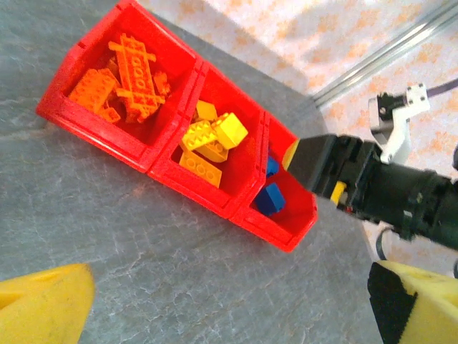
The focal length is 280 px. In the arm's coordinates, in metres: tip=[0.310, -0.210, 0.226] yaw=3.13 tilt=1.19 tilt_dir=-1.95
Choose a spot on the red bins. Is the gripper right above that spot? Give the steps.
Red bins: pixel (94, 137)
Spot straight below the gripper: (56, 325)
Error right in the picture ≈ -0.026 m (measured in the arm's xy plane; from this camera angle, the point appears right of the landing spot)
Error up in the picture ≈ 0.165 m
Picture right, in the arm's axes = (cos(yaw), sin(yaw)) = (cos(3.13), sin(3.13)) = (-1.000, 0.012)
Picture up, in the arm's axes = (-sin(yaw), cos(yaw)) = (-0.012, -1.000)
Move = error right * picture right + error up * picture up = -0.026 * (-1.000, 0.012) + 0.165 * (-0.012, -1.000) = (0.024, -0.165) m
Target = tip + move = (0.310, -0.210) + (0.024, -0.165) = (0.334, -0.375) m
Distance to move = sqrt(0.024^2 + (-0.165)^2) = 0.167 m
Lined up (within 0.02 m)? 0.167 >= 0.02, so no
